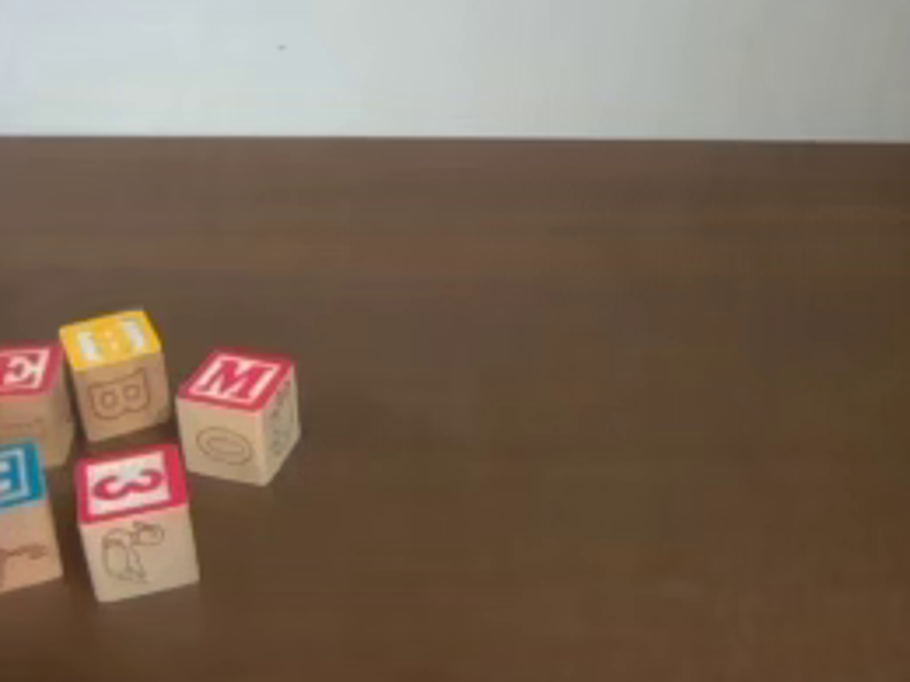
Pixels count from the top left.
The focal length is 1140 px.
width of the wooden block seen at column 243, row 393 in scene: 3.7 centimetres
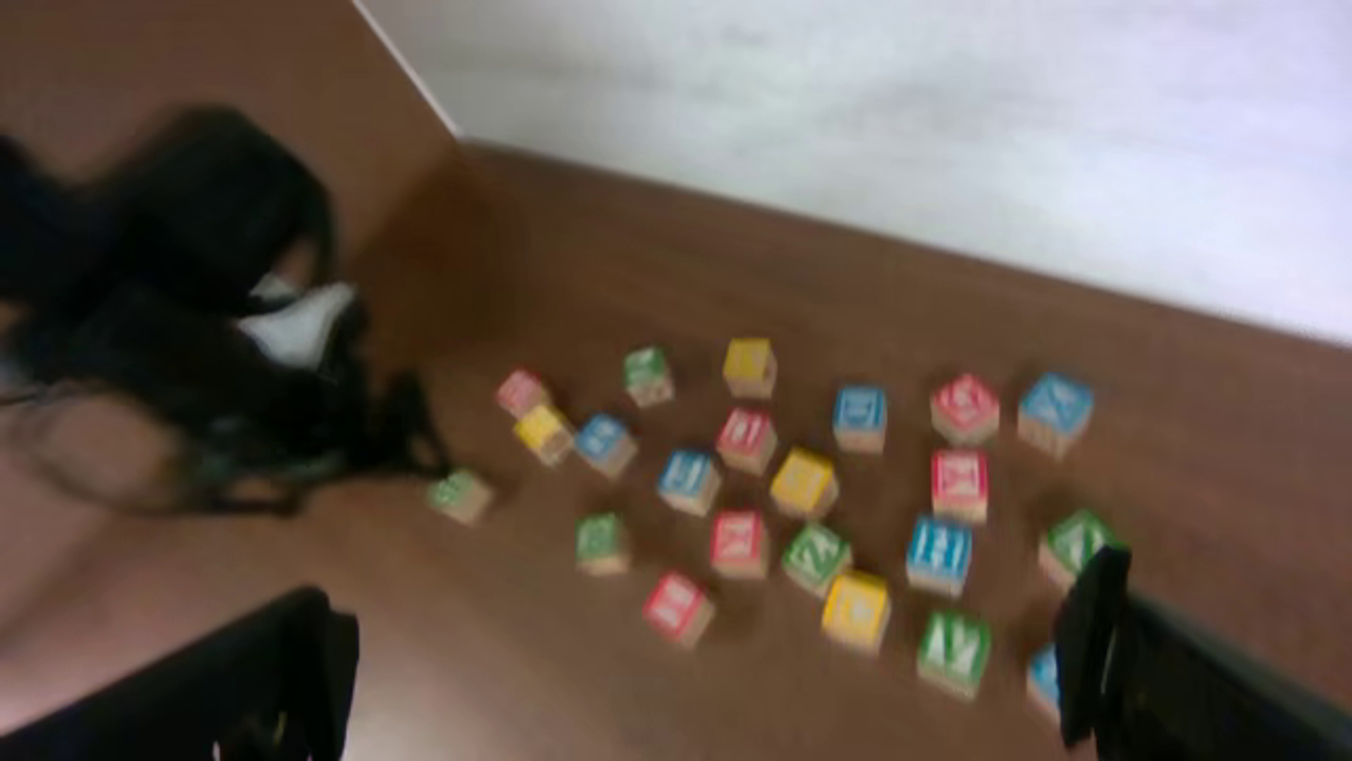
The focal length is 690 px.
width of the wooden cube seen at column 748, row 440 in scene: 4.0 centimetres
